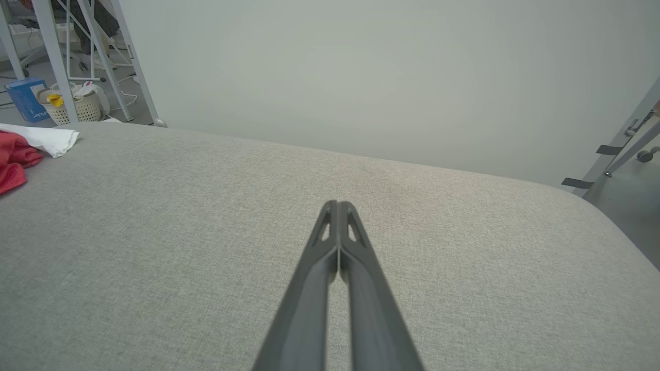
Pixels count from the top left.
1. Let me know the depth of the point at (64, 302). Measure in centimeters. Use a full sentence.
The point at (64, 302) has a depth from the camera of 20.1 cm.
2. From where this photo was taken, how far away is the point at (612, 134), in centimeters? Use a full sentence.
Relative to the camera, the point at (612, 134) sits at a depth of 44.1 cm.
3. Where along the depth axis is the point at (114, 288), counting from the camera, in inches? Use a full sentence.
The range from the camera to the point at (114, 288) is 8.4 in.
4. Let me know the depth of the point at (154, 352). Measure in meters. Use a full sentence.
The point at (154, 352) lies at roughly 0.179 m from the camera.
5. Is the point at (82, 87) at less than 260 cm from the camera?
Yep
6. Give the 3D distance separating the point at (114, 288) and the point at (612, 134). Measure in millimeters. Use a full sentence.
As the crow flies, the point at (114, 288) to the point at (612, 134) is 767 mm.
